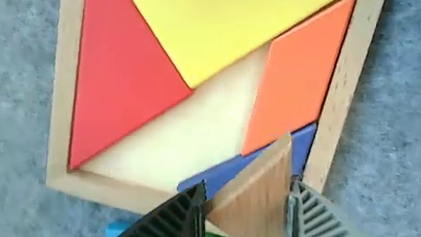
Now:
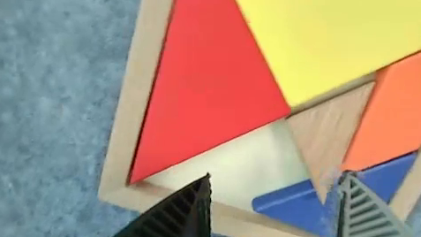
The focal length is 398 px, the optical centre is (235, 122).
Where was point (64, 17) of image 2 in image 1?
[12, 31]
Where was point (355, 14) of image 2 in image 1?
[231, 0]
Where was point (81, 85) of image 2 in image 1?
[30, 87]
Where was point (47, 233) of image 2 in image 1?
[16, 226]
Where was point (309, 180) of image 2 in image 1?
[225, 162]
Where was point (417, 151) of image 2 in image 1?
[317, 122]
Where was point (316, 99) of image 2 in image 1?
[215, 79]
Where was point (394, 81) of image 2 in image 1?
[278, 56]
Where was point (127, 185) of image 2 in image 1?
[68, 172]
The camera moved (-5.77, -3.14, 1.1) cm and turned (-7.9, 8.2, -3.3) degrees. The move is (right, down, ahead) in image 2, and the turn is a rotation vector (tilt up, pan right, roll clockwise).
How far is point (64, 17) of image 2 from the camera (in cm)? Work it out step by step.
Same point in image 1: (12, 31)
Lens distortion: small
With the camera's turn undone = (12, 31) rotated by (7.9, -8.2, 3.3) degrees = (-75, -58)
Disparity in x = -75 - 64 = -139 px
Pixels from centre = -75 - 235 = -310 px
Depth = (focal length * move right - pixels from centre * move ahead) / disparity = (398 * (-5.77) - (-310) * 1.1) / (-139) = (-2296.46 - (-341)) / (-139) = -1955.46 / (-139) = 14.1 cm
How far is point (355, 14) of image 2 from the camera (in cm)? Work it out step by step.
Same point in image 1: (231, 0)
Lens distortion: small
With the camera's turn undone = (231, 0) rotated by (7.9, -8.2, 3.3) degrees = (181, -67)
Disparity in x = 181 - 355 = -174 px
Pixels from centre = 181 - 235 = -54 px
Depth = (focal length * move right - pixels from centre * move ahead) / disparity = (398 * (-5.77) - (-54) * 1.1) / (-174) = (-2296.46 - (-59.4)) / (-174) = -2237.06 / (-174) = 12.9 cm
